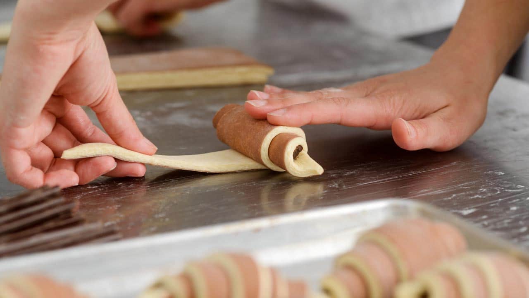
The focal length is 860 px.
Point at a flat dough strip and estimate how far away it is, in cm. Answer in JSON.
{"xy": [168, 162], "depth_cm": 59.5}
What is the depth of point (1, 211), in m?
0.492
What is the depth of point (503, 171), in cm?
61.2
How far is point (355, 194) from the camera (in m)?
0.571
